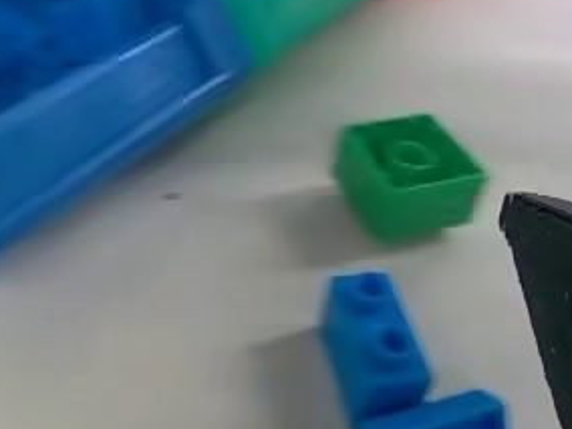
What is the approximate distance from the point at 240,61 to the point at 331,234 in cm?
5.9

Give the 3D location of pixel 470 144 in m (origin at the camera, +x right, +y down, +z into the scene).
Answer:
(0.061, -0.024, 0.276)

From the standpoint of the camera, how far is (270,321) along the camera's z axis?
205 mm

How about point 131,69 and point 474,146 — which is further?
point 474,146

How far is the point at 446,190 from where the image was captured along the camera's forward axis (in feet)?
0.75

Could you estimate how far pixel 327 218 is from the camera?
9.38 inches

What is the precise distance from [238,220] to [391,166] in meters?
0.05

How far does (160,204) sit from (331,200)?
0.170 feet

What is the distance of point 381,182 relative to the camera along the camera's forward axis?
0.741 feet

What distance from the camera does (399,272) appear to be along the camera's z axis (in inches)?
8.85

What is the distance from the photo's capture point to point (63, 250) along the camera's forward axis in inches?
8.41

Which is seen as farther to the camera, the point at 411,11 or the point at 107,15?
the point at 411,11

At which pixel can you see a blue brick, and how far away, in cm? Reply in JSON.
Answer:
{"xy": [407, 391], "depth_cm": 17.9}

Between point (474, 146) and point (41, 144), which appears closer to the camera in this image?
point (41, 144)

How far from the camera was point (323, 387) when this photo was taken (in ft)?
0.63

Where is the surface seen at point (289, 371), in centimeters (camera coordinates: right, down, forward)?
(0.0, 3.7, 19.3)

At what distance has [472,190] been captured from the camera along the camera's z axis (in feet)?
0.76

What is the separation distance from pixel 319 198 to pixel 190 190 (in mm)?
39

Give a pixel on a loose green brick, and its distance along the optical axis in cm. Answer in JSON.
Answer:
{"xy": [411, 172], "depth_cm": 23.2}
